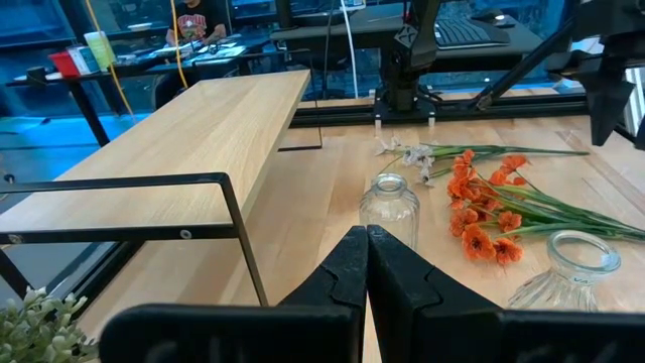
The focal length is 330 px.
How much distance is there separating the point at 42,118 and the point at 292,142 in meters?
3.923

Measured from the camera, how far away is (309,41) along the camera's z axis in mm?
1046

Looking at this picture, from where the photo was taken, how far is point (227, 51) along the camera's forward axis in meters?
2.067

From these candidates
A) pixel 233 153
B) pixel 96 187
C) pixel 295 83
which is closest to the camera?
pixel 96 187

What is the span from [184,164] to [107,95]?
314.8cm

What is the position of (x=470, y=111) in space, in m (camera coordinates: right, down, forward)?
(0.291, -0.148, 0.652)

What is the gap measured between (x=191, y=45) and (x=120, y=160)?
2.203m

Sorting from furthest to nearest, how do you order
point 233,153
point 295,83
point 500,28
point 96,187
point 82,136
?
point 82,136 > point 500,28 > point 295,83 > point 233,153 > point 96,187

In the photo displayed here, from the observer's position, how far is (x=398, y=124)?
67.9cm

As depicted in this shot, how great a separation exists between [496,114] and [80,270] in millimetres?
727

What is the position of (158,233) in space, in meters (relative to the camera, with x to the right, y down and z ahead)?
(-0.113, 0.033, 0.221)

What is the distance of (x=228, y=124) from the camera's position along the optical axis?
1.216ft

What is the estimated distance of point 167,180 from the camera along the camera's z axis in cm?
20.2

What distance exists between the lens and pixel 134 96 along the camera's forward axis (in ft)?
8.617

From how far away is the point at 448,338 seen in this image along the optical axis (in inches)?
1.83

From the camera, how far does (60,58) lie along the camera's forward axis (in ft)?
6.266

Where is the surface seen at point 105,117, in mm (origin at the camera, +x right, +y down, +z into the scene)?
(-1990, -612, 2925)

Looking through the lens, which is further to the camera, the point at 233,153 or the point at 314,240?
the point at 314,240

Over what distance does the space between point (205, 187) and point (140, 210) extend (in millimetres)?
49

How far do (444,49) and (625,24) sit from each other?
0.651 meters

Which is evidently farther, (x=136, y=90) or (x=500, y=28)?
(x=136, y=90)

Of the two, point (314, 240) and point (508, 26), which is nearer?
point (314, 240)

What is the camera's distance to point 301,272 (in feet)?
1.210
